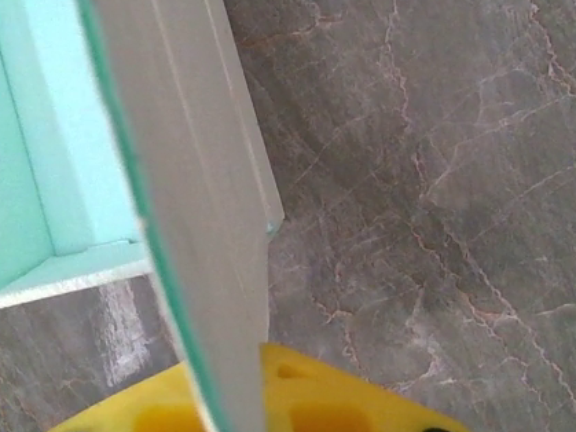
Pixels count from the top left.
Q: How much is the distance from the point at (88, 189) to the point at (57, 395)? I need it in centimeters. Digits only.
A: 9.3
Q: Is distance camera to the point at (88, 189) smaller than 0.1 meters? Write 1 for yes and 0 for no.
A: 0
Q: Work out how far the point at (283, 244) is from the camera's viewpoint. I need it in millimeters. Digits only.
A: 208
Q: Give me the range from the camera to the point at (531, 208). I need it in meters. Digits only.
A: 0.193
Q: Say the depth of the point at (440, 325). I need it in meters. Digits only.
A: 0.203
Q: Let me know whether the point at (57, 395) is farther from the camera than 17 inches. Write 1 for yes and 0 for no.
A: 0
